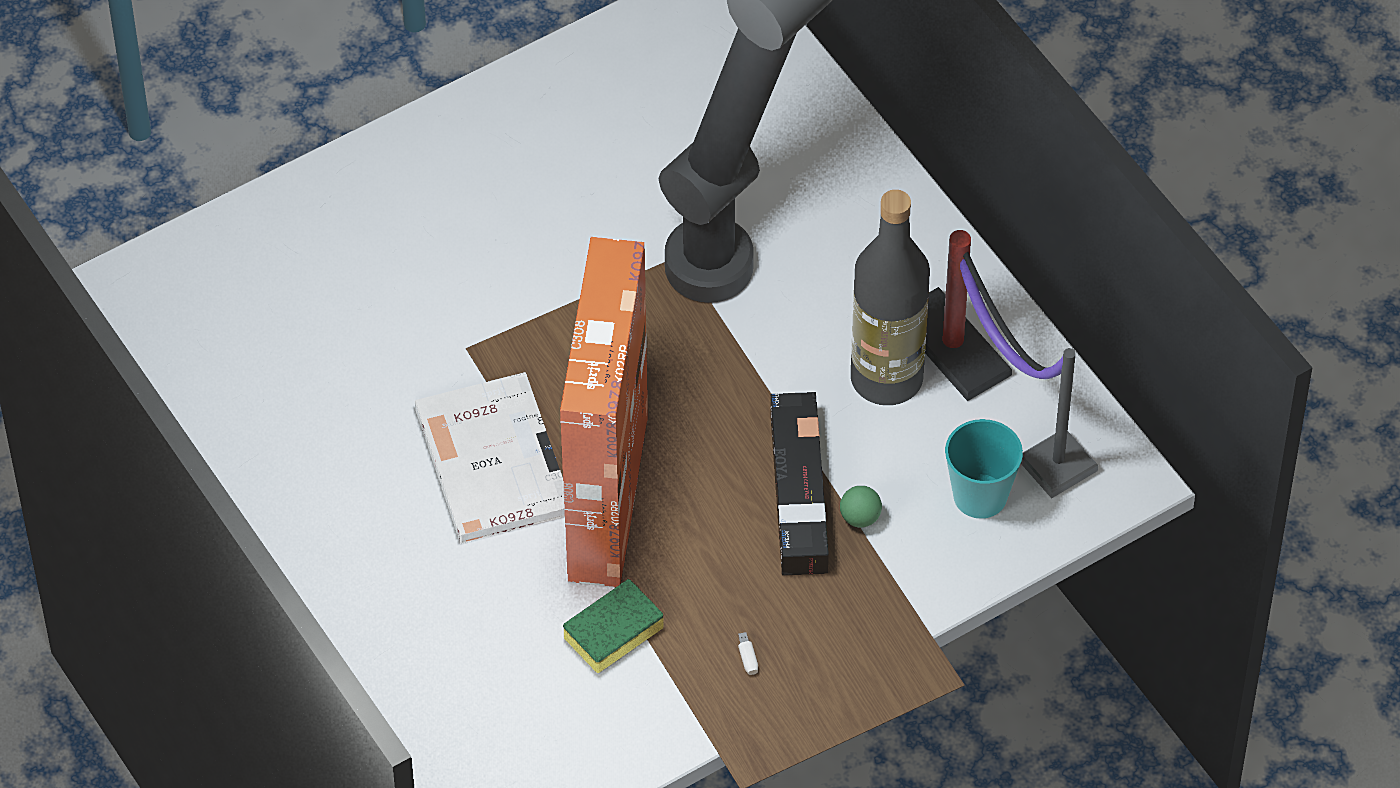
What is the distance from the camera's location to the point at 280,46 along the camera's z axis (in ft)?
20.77

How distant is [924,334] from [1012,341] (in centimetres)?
9.8

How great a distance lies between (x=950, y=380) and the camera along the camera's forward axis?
17.003ft

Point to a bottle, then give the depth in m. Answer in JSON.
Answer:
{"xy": [890, 309], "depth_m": 5.030}

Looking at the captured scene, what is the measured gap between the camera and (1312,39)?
6.33 meters

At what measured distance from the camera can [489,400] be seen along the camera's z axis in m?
5.15

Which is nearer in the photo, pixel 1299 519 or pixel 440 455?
pixel 440 455

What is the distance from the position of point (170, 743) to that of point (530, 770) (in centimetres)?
65.4

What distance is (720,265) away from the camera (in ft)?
17.13

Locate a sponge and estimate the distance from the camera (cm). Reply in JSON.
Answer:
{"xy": [613, 625], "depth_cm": 498.6}

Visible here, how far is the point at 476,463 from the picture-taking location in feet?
16.76

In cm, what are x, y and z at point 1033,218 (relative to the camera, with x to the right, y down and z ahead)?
(36.2, -19.0, 542.4)

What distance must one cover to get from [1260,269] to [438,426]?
139.2 centimetres

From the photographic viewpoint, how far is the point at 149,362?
5.20 meters

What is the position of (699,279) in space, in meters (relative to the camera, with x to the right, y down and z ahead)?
(-0.001, -0.119, 5.218)

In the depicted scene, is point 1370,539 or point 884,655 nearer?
point 884,655

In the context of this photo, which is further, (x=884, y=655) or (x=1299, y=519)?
(x=1299, y=519)

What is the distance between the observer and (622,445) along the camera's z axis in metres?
4.90

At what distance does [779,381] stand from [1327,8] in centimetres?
145.7
